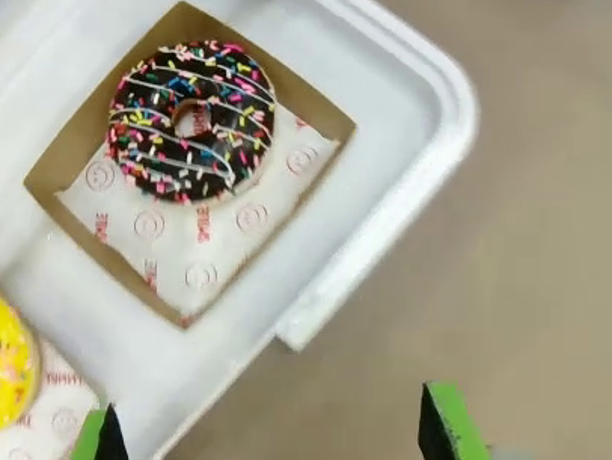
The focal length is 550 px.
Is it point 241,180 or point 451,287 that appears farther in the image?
point 451,287

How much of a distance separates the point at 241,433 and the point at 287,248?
0.111m

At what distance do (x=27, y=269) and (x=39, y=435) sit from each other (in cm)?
10.5

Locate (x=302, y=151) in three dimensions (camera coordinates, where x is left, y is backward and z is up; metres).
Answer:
(0.002, -0.310, 0.045)

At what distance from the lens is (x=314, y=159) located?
30.9 centimetres

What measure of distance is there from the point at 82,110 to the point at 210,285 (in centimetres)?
12.4

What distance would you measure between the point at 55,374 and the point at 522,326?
0.280 metres

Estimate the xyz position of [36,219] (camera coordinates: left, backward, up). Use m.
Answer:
(0.165, -0.308, 0.007)

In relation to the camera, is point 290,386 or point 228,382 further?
point 290,386

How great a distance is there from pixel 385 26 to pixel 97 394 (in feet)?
0.889

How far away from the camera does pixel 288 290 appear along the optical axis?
29.7 centimetres

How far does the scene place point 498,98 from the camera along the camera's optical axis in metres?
0.319

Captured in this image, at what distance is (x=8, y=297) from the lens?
0.990 feet

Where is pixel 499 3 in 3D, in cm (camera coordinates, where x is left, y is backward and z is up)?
(-13.1, -32.6, 14.8)

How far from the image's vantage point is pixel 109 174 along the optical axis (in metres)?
0.310

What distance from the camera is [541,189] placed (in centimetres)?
31.3

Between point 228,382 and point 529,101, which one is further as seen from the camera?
point 529,101

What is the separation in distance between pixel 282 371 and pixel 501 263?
14.2 centimetres

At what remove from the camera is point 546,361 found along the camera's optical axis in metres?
0.302

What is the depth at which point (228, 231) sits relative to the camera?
30.6 cm

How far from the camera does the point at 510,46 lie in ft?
1.058
